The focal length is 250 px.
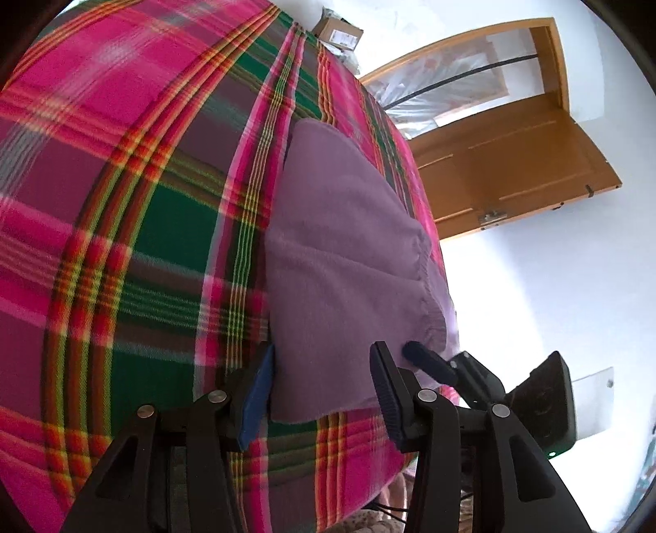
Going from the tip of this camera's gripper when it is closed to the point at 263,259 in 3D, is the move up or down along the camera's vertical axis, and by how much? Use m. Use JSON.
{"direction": "up", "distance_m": 0.047}

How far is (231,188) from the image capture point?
0.131m

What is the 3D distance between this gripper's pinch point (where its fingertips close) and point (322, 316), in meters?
0.017

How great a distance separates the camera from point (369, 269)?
0.174m

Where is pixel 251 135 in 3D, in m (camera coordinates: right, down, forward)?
(-0.053, -0.104, 0.152)

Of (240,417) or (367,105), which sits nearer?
(240,417)

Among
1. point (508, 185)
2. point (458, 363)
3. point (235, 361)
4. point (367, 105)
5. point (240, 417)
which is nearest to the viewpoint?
point (240, 417)

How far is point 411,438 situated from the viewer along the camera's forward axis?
6.4 cm

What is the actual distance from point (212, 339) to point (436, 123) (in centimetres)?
232.9

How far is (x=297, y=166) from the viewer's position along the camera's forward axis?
15.4 cm

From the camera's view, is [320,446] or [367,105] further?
[367,105]

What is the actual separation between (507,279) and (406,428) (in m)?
1.651

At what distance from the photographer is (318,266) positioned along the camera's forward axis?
0.140 m

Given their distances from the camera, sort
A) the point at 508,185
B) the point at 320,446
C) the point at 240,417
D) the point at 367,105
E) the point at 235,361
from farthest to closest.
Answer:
1. the point at 508,185
2. the point at 367,105
3. the point at 320,446
4. the point at 235,361
5. the point at 240,417

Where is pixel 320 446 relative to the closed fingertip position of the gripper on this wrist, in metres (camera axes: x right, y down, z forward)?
(-0.004, 0.068, 0.002)

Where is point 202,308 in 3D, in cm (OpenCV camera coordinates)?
(-5.6, 1.2, 10.3)

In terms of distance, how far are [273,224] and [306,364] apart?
0.078 metres

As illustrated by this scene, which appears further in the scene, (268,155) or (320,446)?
(268,155)

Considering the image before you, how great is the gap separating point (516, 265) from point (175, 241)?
1715 mm

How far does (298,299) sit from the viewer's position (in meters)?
0.129

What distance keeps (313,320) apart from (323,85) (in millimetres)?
345

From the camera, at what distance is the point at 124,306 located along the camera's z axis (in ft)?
0.246

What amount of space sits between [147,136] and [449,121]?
2.326 metres

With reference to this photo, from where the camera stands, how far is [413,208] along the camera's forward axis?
45.2cm

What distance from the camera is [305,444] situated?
0.125 metres

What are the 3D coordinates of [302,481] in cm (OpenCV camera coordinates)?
(-1.4, 11.9, 11.4)

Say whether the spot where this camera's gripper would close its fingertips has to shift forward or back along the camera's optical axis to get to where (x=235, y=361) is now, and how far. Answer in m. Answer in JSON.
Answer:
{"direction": "back", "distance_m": 0.021}
